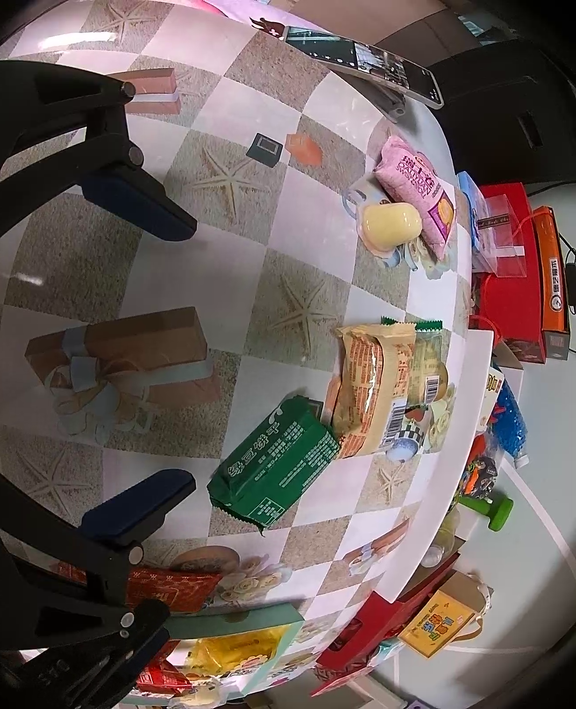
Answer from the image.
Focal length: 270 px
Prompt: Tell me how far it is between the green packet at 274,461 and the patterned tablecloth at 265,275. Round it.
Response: 10 cm.

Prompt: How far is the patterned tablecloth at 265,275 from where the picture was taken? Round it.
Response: 14 cm.

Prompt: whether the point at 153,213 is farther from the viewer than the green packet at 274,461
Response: No.

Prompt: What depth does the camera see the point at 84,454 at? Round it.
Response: 11 cm.

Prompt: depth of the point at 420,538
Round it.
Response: 25 cm.

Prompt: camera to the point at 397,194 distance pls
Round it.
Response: 17 cm.

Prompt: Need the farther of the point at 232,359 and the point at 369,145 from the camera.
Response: The point at 369,145.

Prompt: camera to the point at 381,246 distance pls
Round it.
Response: 18 cm.

